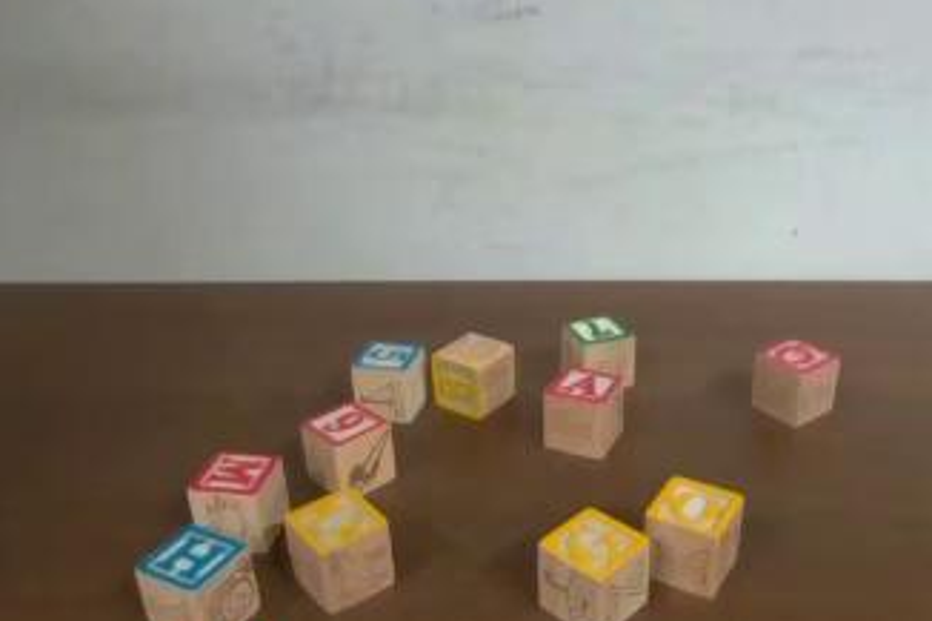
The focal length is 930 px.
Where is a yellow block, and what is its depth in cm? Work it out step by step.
Position in the image: (699, 507)
Opposite edges: (660, 495), (733, 518)
Size in pixels = √((733 − 660)² + (518 − 495)²) = 77 px
Physical size ≈ 3.0 cm
Depth = focal length × physical size ÷ size in pixels = 930 × 3.0 ÷ 77 = 36.2 cm
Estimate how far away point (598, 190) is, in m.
0.602
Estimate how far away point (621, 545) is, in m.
0.338
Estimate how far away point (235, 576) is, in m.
0.331
